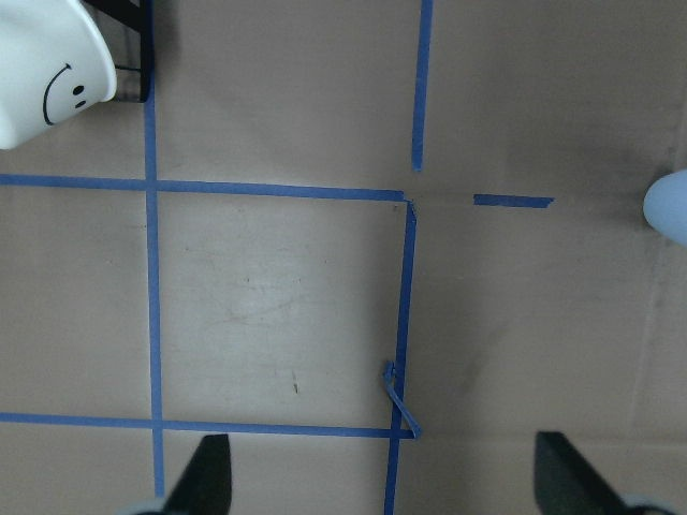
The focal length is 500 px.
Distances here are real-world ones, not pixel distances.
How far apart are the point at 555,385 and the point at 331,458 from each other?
237 mm

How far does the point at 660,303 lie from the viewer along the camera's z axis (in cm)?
47.7

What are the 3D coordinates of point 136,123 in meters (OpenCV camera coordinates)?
(-0.188, -0.119, 0.442)

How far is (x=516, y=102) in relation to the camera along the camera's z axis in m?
0.440

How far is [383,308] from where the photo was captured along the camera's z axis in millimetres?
477

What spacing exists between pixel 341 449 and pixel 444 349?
148 mm

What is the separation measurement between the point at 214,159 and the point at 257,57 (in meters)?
0.097

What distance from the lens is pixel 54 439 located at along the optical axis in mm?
502

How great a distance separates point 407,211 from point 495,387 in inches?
7.79

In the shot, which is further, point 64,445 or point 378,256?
point 64,445

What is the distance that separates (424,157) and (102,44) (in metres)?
0.267

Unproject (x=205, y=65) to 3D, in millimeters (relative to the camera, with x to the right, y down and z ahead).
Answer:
(-124, -167, 433)

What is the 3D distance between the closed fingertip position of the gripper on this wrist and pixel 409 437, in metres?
0.368

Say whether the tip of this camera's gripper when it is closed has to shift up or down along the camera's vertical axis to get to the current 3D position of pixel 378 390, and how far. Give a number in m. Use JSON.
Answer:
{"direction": "down", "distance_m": 0.074}

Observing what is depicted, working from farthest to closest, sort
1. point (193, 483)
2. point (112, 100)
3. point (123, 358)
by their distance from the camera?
point (123, 358)
point (112, 100)
point (193, 483)

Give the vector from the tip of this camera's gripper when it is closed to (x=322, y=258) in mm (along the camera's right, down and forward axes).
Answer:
(-36, -57, 307)

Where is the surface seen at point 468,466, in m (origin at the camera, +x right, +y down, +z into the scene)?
(0.124, 0.216, 0.511)

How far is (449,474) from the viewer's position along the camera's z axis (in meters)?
0.512

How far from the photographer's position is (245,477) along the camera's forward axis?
512 millimetres

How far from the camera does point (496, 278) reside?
0.472m

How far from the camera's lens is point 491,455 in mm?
508

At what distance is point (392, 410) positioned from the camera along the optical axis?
19.61 inches

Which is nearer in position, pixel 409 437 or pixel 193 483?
pixel 193 483

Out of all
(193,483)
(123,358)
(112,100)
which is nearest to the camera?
(193,483)

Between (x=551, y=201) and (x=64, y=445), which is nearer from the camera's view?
(x=551, y=201)

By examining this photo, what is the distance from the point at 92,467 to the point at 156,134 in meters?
0.344

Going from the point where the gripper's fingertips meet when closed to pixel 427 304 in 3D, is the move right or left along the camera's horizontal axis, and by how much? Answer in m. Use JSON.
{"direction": "right", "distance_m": 0.064}
